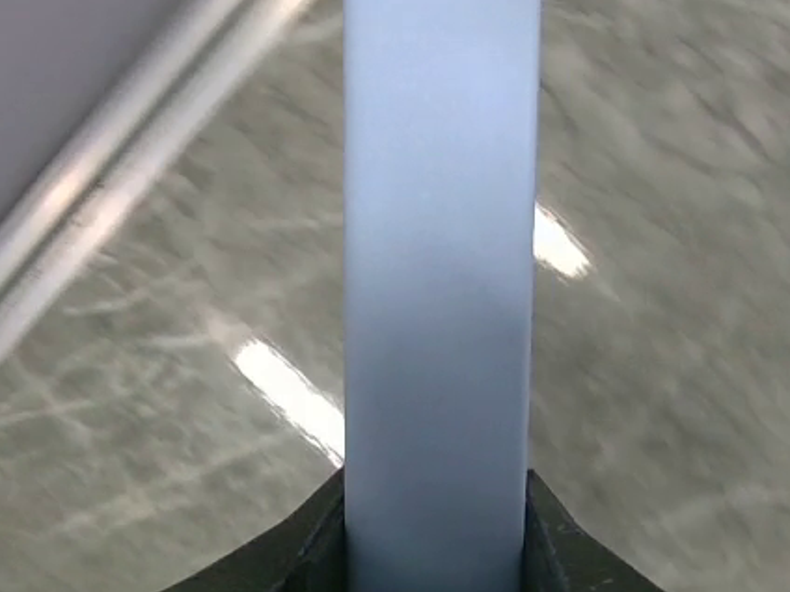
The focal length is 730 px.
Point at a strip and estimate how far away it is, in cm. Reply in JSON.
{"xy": [442, 17], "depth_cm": 9.3}
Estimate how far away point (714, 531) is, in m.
0.282
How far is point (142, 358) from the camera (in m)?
0.275
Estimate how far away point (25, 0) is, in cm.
22.1
